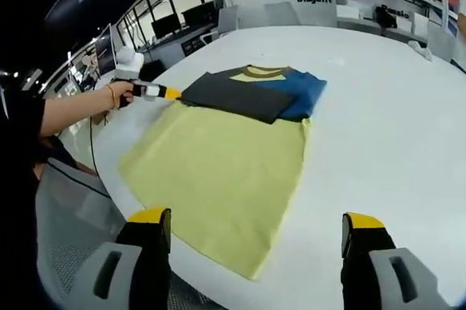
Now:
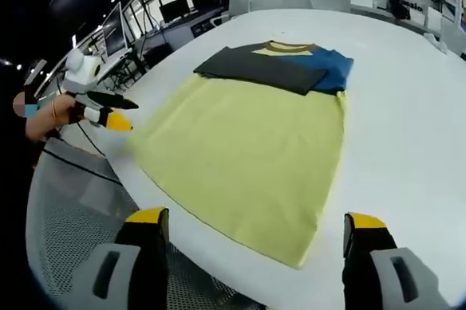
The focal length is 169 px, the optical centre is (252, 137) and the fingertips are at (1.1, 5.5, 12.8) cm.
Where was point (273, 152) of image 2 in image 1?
[237, 180]
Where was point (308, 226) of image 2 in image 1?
[263, 245]
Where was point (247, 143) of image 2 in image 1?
[216, 171]
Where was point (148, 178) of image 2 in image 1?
[135, 199]
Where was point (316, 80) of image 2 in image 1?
[284, 108]
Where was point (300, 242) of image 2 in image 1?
[255, 258]
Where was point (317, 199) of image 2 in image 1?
[272, 222]
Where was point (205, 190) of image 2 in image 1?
[180, 211]
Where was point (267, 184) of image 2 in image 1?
[230, 207]
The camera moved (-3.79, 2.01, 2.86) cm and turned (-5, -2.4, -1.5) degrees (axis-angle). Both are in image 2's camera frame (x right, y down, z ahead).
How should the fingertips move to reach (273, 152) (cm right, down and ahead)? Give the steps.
Match in image 1: (237, 180)
Lens distortion: small
Without the rotation = (237, 180) rotated by (5, 2.4, 1.5) degrees = (243, 164)
Disparity in x = 243 - 273 = -30 px
Pixels from centre = 243 - 252 = -9 px
Depth = (focal length * move right - pixels from centre * move ahead) / disparity = (169 * (-3.79) - (-9) * 2.86) / (-30) = (-640.51 - (-25.74)) / (-30) = -614.77 / (-30) = 20.5 cm
Right of the camera = (x - centre x) * depth / focal length = (273 - 252) * 20.5 / 169 = 2.5 cm
Down from the camera = (y - centre y) * depth / focal length = (152 - 137) * 20.5 / 169 = 1.8 cm
From the fingertips = (right, down, depth) - fingertips = (2.5, 1.8, 20.5) - (1.1, 5.5, 12.8) = (1.4, -3.7, 7.7) cm
Between the fingers? no
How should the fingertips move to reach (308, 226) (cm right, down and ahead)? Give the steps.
Match in image 1: (263, 245)
Lens distortion: too large to triangulate
Estimated depth ≈ 13.9 cm
Right of the camera ≈ 5.3 cm
Down from the camera ≈ 8.6 cm
From the fingertips = (right, down, depth) - fingertips = (5.3, 8.6, 13.9) - (1.1, 5.5, 12.8) = (4.2, 3.1, 1.1) cm
Between the fingers? no
